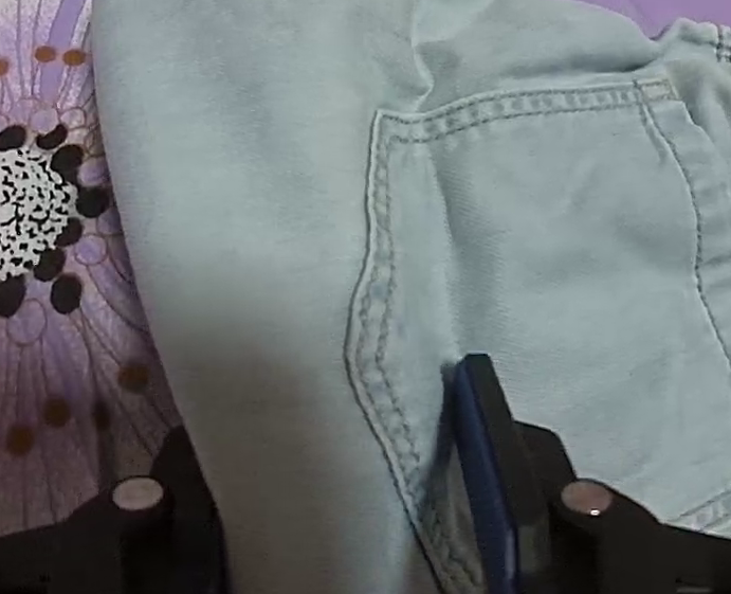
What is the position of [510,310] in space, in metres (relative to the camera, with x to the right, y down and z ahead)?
(0.029, 0.003, 0.126)

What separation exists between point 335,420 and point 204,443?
2.1cm

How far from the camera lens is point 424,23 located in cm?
13.9

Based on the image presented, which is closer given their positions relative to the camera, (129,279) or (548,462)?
(548,462)

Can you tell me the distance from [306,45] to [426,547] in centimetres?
9.9

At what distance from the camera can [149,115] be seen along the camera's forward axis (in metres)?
0.109

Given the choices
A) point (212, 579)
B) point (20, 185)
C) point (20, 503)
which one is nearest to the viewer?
point (212, 579)

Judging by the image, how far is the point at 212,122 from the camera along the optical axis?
0.111 meters

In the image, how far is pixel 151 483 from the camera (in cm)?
8.5

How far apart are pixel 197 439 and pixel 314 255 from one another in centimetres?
3.7

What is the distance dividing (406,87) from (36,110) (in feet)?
0.276

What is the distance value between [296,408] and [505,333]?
4.7cm

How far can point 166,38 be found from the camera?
0.113 meters

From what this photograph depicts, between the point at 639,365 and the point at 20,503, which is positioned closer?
the point at 20,503

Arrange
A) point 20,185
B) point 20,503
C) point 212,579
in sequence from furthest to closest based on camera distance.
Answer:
1. point 20,185
2. point 20,503
3. point 212,579

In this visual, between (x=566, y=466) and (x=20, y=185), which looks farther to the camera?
(x=20, y=185)

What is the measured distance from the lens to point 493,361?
0.406ft

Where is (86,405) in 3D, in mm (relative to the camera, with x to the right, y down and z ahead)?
(-51, 21, 112)

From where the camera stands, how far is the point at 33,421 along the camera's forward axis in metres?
0.107

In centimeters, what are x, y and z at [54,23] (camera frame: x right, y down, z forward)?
(-7.9, -6.6, 13.8)

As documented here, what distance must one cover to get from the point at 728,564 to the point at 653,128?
0.103 metres

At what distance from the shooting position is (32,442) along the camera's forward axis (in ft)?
0.345

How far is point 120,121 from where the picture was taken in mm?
110
